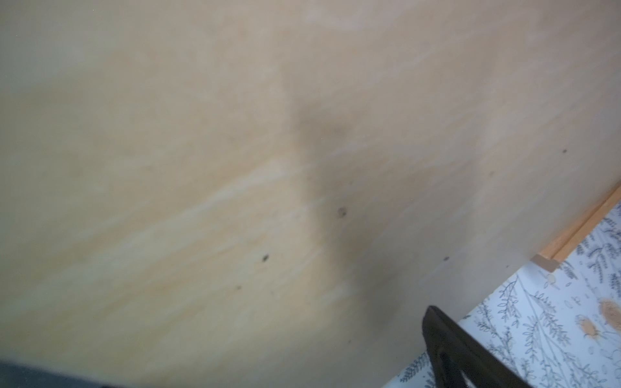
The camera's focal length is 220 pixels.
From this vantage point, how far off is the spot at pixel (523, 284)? I'd estimate 24.1 centimeters.
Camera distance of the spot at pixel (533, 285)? It's about 24.1 centimeters away.
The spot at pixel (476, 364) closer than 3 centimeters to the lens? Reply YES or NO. NO
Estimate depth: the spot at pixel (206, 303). Depth: 6.8 centimeters.
